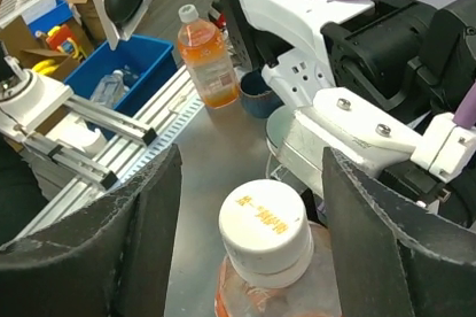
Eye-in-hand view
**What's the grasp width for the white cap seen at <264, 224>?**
Roughly 3 cm.

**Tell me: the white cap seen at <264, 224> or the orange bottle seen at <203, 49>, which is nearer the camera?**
The white cap.

